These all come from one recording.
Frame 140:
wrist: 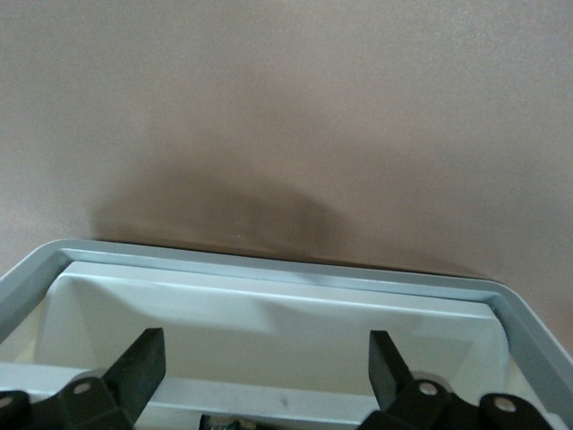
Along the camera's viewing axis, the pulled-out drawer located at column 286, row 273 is 19.8 cm out.
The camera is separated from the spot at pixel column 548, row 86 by 15.6 cm.
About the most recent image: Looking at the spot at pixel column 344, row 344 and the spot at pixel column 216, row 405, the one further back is the spot at pixel column 344, row 344.
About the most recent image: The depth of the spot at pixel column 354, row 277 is 19.8 cm.
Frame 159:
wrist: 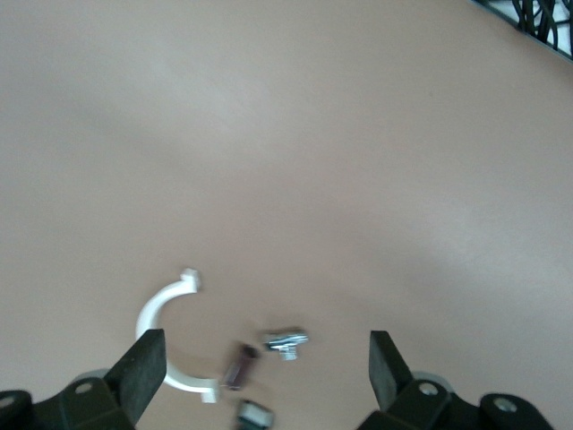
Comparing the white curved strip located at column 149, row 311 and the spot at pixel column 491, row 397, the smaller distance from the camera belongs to the spot at pixel column 491, row 397.
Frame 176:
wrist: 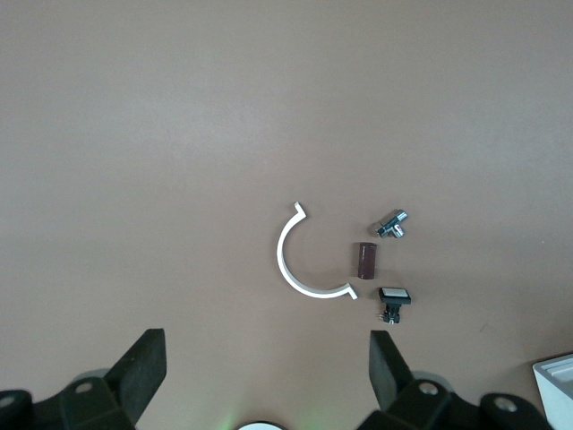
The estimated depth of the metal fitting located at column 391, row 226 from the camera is 59.7 cm.
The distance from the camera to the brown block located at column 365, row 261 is 60.3 cm.
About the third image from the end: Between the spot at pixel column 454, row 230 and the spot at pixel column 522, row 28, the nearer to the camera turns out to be the spot at pixel column 522, row 28.
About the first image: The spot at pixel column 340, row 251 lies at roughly 21.0 cm from the camera.
